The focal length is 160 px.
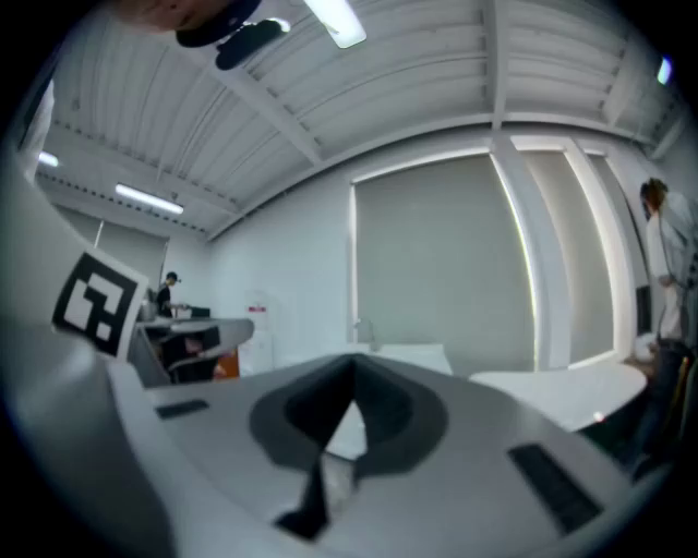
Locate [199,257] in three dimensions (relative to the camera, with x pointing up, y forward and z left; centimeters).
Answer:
(45.9, 321.3, 379.6)

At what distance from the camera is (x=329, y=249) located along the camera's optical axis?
5.148 feet

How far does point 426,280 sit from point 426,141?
136.9cm

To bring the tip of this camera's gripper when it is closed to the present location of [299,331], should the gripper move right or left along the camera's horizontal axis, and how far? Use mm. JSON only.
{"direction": "left", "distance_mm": 526}

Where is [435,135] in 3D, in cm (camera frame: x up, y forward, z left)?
(139.0, 122.1, -83.0)

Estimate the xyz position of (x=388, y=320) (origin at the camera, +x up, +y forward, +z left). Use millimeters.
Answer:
(-386, 1367, -320)

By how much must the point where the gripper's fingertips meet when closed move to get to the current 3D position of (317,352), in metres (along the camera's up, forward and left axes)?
(-0.564, 1.134, 0.264)

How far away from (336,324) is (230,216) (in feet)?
9.738

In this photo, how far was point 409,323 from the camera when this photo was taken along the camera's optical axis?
1.286 meters

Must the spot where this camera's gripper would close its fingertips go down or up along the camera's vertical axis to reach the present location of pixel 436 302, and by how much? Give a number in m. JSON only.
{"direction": "down", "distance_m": 0.156}

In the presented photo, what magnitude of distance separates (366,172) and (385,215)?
56.1 centimetres

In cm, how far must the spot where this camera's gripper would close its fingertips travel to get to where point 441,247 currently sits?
140.1

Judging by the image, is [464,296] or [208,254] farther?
[208,254]

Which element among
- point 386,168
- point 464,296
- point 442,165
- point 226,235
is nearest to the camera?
point 464,296

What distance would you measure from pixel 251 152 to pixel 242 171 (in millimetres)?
405

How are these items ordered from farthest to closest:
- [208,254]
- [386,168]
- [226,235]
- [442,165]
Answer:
[208,254]
[226,235]
[386,168]
[442,165]

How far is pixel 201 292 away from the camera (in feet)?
10.319

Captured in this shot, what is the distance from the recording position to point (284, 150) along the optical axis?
61.72 inches

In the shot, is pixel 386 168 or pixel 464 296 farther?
pixel 386 168

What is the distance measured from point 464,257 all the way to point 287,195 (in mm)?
2244

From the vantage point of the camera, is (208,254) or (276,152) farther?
(208,254)

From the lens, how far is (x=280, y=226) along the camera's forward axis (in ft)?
6.604

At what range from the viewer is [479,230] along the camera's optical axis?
1.121 metres

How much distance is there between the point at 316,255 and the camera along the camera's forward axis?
1.633 m

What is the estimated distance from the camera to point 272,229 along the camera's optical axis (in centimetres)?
209.7

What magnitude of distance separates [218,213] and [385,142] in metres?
3.302

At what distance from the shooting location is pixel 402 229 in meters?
1.431
